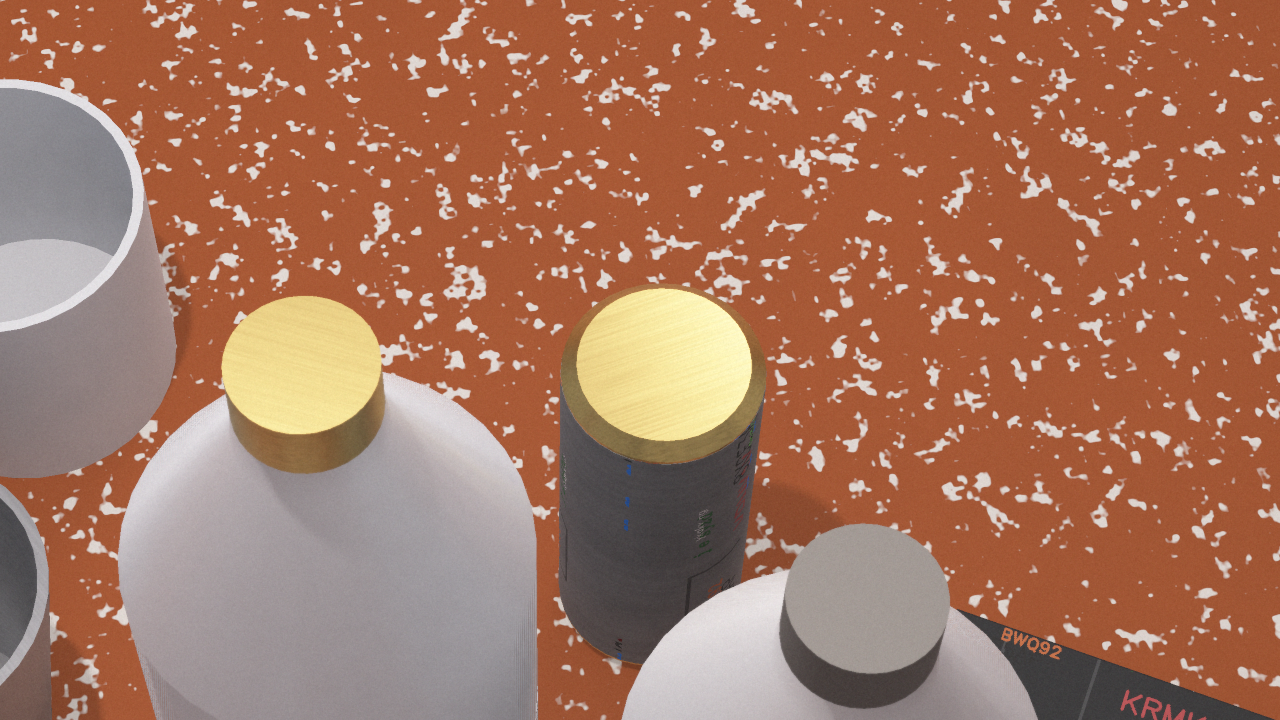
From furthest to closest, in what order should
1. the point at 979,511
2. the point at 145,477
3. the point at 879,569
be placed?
the point at 979,511 → the point at 145,477 → the point at 879,569

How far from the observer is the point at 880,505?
2.977ft

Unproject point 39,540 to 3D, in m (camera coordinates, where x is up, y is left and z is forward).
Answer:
(-0.047, 0.157, 0.793)

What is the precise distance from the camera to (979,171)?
38.10 inches

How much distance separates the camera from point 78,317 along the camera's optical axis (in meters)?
0.84

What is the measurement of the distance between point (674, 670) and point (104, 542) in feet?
1.09

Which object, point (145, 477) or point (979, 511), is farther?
point (979, 511)

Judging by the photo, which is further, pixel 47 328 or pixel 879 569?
pixel 47 328

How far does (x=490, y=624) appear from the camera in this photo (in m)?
0.62

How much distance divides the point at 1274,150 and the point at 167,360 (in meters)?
0.36

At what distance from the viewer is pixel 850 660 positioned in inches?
21.34

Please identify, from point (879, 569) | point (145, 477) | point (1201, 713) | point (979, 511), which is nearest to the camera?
point (879, 569)

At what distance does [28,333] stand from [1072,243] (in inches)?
12.98

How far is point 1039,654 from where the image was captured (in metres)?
0.84

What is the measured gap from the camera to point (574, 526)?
824 millimetres

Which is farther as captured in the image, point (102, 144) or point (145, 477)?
point (102, 144)

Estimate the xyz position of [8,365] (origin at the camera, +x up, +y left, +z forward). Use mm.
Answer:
(-2, 177, 846)

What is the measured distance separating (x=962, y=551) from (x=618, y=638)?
0.11 m

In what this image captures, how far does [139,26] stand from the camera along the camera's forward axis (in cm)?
98.7

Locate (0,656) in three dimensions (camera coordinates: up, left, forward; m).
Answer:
(-0.085, 0.184, 0.871)

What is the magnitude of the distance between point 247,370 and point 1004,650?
0.33m

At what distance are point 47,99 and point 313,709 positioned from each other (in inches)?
12.47

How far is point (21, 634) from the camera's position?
851 millimetres
